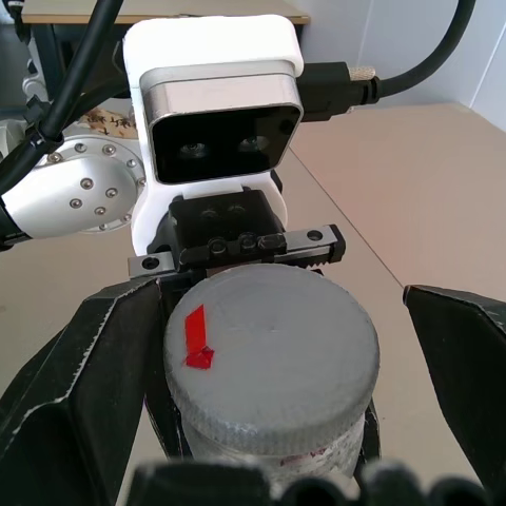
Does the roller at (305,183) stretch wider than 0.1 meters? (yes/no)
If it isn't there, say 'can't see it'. can't see it
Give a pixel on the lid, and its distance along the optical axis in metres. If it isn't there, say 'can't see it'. (272,354), 0.085 meters
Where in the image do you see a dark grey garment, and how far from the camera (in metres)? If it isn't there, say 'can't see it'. can't see it
